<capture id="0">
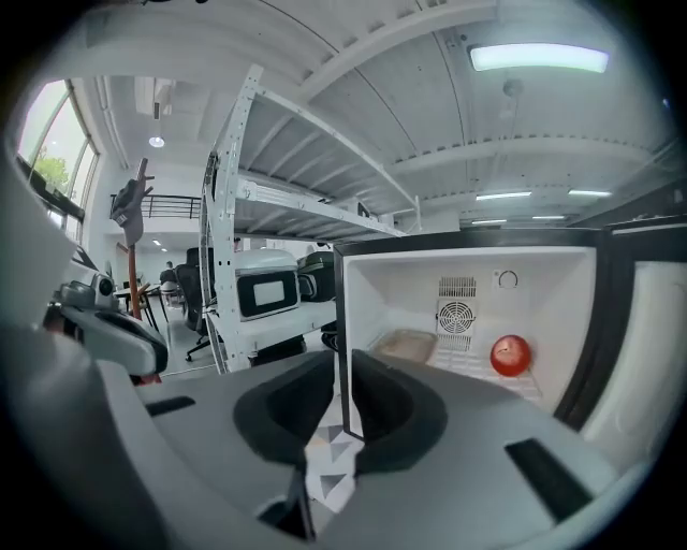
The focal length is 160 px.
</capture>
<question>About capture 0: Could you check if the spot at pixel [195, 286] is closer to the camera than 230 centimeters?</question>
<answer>Yep</answer>
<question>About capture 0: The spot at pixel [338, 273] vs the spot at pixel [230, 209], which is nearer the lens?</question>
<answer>The spot at pixel [338, 273]</answer>
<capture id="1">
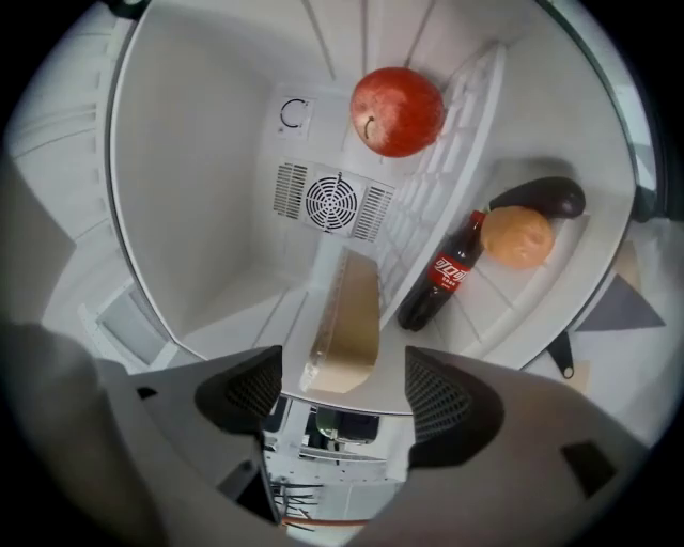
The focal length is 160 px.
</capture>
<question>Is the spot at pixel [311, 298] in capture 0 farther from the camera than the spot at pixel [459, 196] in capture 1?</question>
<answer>Yep</answer>
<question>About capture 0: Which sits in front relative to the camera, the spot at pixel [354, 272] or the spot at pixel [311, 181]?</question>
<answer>The spot at pixel [354, 272]</answer>
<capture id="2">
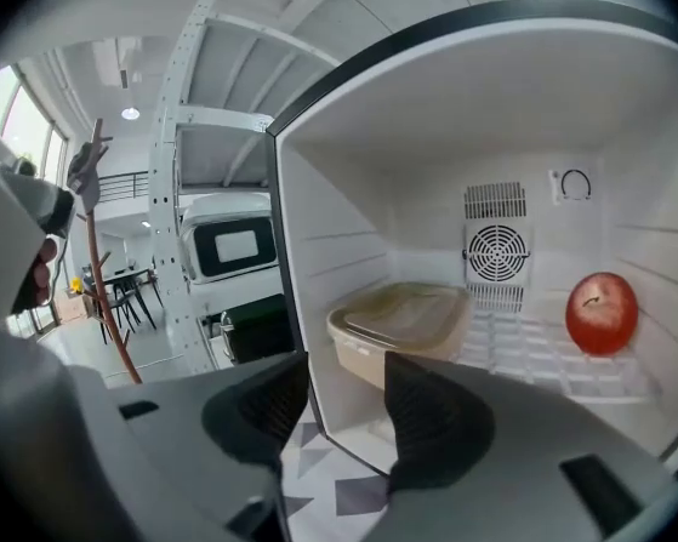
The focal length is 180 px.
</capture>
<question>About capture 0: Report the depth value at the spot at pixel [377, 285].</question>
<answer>36.9 centimeters</answer>
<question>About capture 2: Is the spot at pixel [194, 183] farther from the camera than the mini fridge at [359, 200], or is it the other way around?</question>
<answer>The spot at pixel [194, 183]</answer>
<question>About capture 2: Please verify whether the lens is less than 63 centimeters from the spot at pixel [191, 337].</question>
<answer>Yep</answer>
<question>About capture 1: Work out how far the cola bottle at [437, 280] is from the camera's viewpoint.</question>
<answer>23.6 centimeters</answer>
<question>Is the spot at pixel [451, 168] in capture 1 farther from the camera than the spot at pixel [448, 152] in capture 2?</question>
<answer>Nope</answer>
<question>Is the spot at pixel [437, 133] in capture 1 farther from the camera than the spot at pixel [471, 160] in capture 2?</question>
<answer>Nope</answer>
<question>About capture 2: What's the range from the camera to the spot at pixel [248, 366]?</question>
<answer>7.0 centimeters</answer>
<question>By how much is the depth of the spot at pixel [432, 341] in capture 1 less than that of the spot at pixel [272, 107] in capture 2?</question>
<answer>48.8 centimeters</answer>
